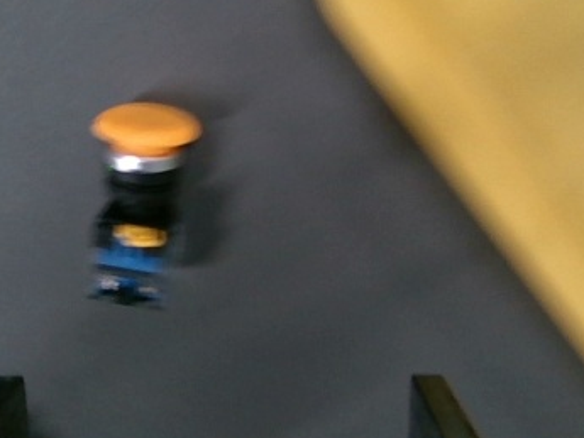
distance camera pixel (361, 357)
Use a full sentence.

Pixel (361, 357) is at a depth of 0.318 m.

I'd like to know the distance between pixel (476, 200) and pixel (325, 142). Use a full sentence.

Pixel (476, 200) and pixel (325, 142) sit about 0.064 m from each other.

What's the distance to pixel (517, 274) from the camera position? Use a full sentence.

The camera is separated from pixel (517, 274) by 0.299 m.

Camera-to-pixel (347, 279) range? Use a full sentence.

The distance from the camera to pixel (347, 279) is 0.301 m.

